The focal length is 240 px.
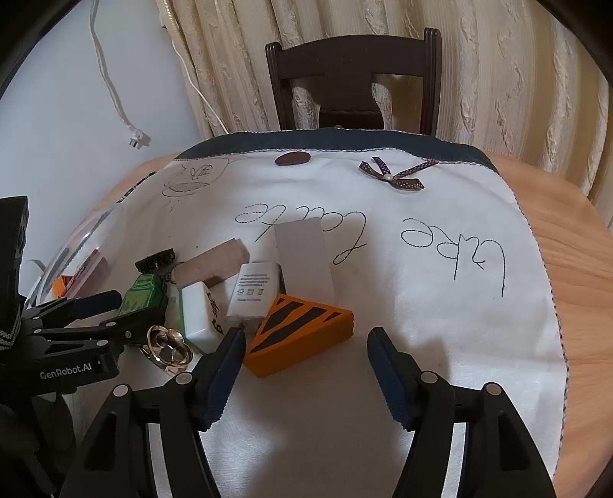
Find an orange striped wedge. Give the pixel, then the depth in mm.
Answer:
[301,331], 110 mm

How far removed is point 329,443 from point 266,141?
0.415 m

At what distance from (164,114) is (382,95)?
710 millimetres

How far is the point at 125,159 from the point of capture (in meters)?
0.514

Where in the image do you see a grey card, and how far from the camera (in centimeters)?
(302,256), 14.2 centimeters

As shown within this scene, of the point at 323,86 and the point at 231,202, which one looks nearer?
the point at 231,202

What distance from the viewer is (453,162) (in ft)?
0.779

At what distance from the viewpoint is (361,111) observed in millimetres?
410

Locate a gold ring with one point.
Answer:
(169, 343)

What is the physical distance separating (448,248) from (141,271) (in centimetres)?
26.5

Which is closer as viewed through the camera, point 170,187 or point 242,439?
point 242,439

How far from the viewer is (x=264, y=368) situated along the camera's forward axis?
11.4 cm

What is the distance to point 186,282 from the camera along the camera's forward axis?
16.2 cm

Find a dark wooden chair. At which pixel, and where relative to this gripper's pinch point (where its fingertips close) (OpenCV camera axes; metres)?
(351,80), offset (0.090, -0.434, 0.241)

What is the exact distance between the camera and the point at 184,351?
0.410 feet

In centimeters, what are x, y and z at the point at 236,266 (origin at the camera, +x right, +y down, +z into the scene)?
(-5.4, -0.3, 17.4)

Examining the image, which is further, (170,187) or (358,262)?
(170,187)

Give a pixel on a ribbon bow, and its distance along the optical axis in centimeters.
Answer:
(390, 176), 23.1 centimeters

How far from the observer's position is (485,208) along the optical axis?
0.180m

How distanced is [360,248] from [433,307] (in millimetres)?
69

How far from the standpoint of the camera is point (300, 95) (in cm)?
47.8

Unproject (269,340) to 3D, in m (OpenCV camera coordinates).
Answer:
(-0.019, 0.034, 0.110)

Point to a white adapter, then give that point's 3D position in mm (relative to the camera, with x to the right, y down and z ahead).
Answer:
(252, 290), at (-33, 13, 138)
